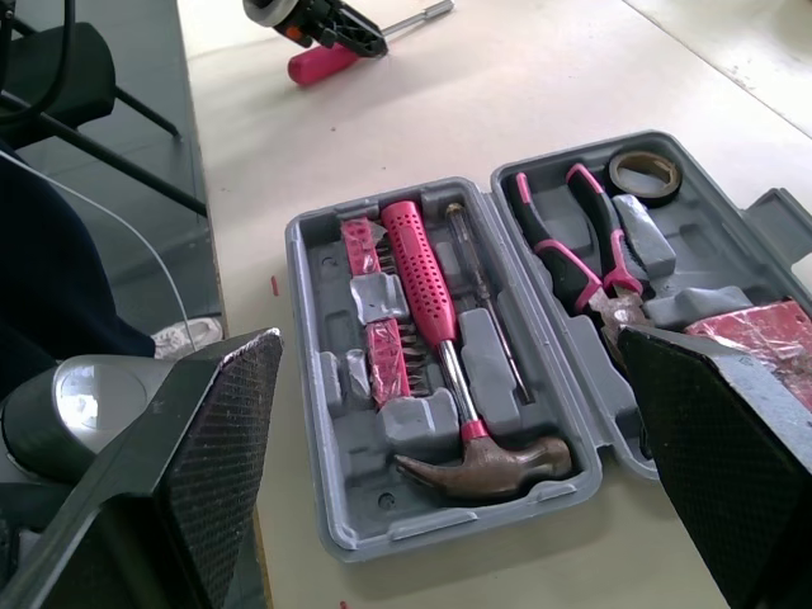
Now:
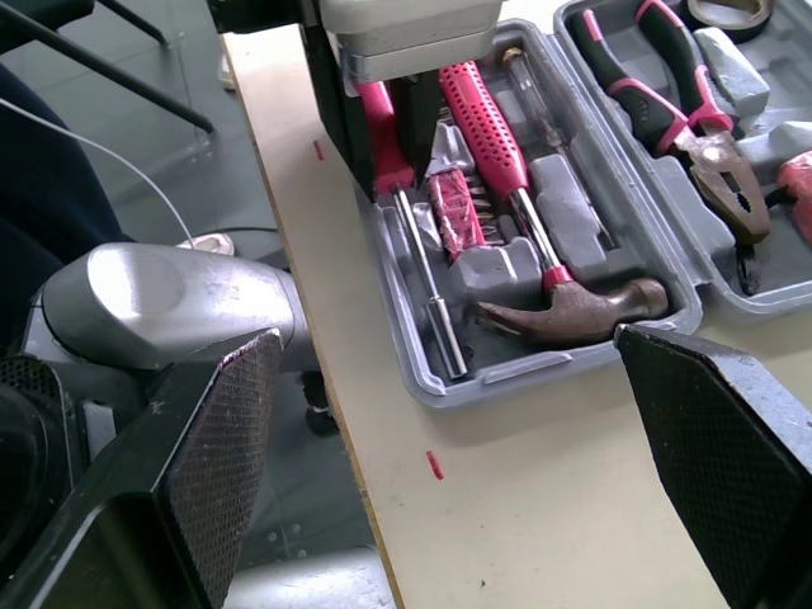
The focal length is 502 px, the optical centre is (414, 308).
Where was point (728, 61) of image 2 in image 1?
[641, 227]
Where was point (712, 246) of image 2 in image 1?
[616, 408]
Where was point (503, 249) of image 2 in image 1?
[425, 400]
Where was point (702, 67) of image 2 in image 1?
[618, 232]
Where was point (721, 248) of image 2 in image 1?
[625, 409]
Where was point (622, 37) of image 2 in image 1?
[554, 194]
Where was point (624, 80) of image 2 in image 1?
[548, 241]
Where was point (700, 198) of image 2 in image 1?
[609, 359]
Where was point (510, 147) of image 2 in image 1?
[441, 299]
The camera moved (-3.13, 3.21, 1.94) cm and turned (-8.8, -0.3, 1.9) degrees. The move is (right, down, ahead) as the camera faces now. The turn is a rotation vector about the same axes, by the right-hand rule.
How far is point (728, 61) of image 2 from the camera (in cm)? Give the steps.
In image 1: (641, 227)
Lens distortion: small
Corrected for the turn = (641, 227) rotated by (8.8, 0.3, -1.9) degrees = (649, 137)
Shift in x = 649 − 728 = -79 px
Pixels from centre = 649 − 414 = 235 px
Depth = (focal length × move right − pixels from centre × move ahead) ÷ shift = (502 × (-3.13) − 235 × 1.94) ÷ (-79) = (-1571.26 − 455.9) ÷ (-79) = -2027.16 ÷ (-79) = 25.7 cm
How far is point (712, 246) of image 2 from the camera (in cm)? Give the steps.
In image 1: (616, 408)
Lens distortion: small
Corrected for the turn = (616, 408) rotated by (8.8, 0.3, -1.9) degrees = (617, 323)
Shift in x = 617 − 712 = -95 px
Pixels from centre = 617 − 414 = 203 px
Depth = (focal length × move right − pixels from centre × move ahead) ÷ shift = (502 × (-3.13) − 203 × 1.94) ÷ (-95) = (-1571.26 − 393.82) ÷ (-95) = -1965.08 ÷ (-95) = 20.7 cm
